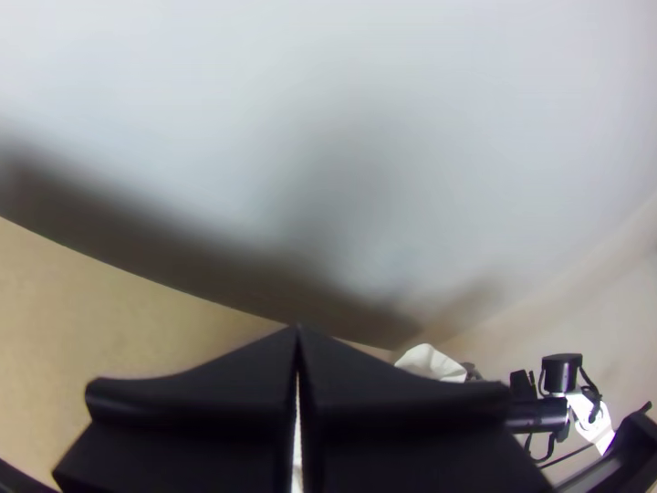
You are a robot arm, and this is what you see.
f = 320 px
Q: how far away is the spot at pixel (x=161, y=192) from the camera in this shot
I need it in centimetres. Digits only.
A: 40.9
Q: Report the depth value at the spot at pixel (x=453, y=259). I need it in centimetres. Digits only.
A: 68.2
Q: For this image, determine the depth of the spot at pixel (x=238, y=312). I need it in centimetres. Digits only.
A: 31.5
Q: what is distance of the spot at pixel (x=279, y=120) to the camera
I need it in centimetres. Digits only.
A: 36.4
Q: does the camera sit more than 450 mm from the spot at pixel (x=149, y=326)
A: no
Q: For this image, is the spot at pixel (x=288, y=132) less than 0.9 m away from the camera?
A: yes
